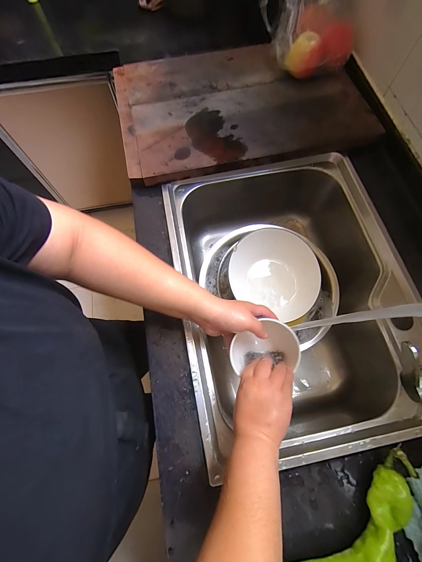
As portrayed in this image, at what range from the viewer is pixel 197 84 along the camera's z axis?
63.1 centimetres

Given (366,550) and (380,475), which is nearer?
(366,550)

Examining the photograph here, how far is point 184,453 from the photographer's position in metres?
0.377

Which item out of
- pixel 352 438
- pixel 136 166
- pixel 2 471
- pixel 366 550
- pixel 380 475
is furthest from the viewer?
pixel 136 166

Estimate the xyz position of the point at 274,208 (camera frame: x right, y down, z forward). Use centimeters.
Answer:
(17.4, -19.9, 68.3)

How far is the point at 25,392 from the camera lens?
0.187 metres

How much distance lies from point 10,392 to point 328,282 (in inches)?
22.12

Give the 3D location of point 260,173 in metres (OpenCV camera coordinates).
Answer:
(0.115, -0.250, 0.581)

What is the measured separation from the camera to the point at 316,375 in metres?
0.568

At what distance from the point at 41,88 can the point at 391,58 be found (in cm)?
103.8

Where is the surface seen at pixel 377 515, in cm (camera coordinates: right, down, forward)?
(21.9, 30.9, 32.9)

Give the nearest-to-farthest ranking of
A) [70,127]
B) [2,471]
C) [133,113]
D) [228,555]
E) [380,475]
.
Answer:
[2,471], [228,555], [380,475], [133,113], [70,127]

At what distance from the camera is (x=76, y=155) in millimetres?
1153

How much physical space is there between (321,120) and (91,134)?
93.5 centimetres

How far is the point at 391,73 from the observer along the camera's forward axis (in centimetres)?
55.0

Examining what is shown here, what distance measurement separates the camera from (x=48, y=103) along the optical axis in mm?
927

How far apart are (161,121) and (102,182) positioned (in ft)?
2.686

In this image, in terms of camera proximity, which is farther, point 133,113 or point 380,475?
point 133,113

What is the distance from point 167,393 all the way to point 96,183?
1.226m

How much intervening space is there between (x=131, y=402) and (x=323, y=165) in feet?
2.077

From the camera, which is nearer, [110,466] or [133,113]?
[110,466]

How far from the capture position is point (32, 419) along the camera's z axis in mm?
185

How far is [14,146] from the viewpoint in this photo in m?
0.974
